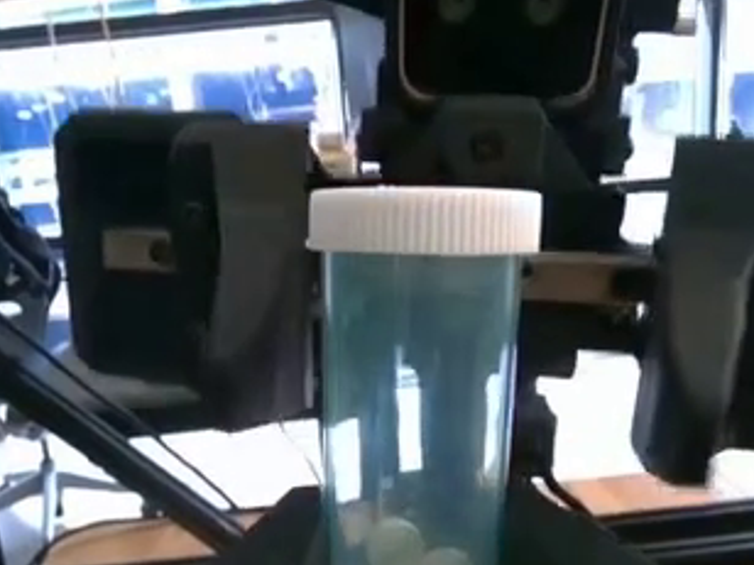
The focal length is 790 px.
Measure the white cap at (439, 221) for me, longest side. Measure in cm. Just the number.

2.7

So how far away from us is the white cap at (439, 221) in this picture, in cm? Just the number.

8.6

